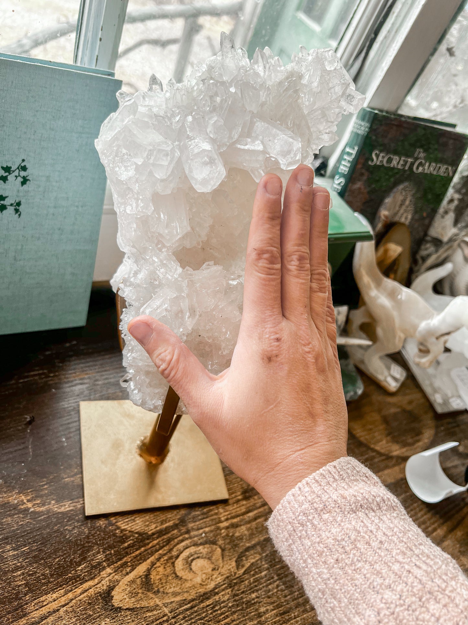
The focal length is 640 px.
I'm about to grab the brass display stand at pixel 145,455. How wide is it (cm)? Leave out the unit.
9.2

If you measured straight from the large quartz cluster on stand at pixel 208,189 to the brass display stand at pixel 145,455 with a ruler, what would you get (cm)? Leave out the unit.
21.4

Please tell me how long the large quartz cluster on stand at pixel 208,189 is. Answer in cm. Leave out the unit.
19.3

